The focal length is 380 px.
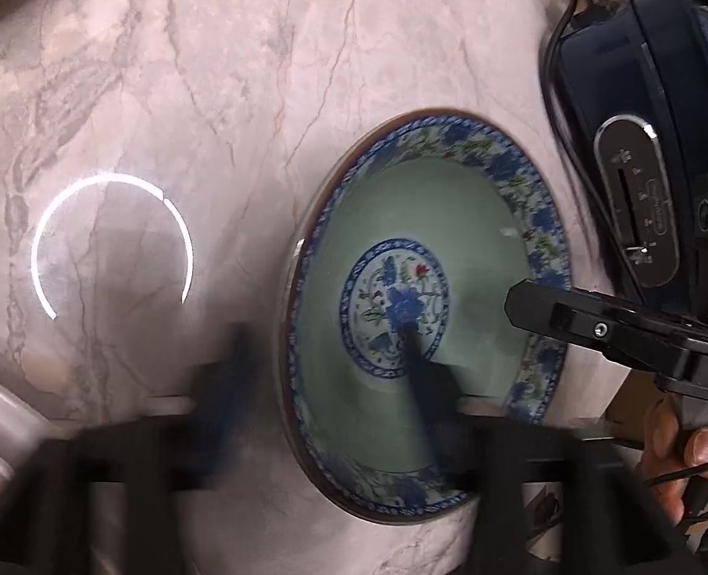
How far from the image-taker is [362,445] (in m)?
0.133

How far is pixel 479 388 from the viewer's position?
0.174m

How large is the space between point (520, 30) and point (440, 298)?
24.4cm

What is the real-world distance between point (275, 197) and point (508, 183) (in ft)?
0.324

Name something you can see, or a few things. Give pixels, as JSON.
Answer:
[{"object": "toaster", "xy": [652, 118]}]

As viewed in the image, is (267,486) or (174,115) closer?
(174,115)

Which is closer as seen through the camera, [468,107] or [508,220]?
[508,220]

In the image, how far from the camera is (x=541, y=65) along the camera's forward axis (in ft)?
0.835

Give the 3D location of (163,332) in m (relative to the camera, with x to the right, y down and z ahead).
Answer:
(-0.065, 0.017, 0.119)

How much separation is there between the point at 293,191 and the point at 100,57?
0.307ft

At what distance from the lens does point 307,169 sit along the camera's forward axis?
14.6 cm

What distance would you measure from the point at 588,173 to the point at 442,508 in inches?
11.24

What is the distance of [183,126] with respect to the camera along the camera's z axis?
0.118 metres

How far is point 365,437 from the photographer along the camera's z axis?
13.6 cm

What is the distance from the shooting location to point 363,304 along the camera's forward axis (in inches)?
5.94

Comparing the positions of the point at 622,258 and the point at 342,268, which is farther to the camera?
the point at 622,258

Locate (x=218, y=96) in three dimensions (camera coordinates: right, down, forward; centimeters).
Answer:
(-5.1, -7.1, 12.4)

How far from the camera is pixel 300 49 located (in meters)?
0.140
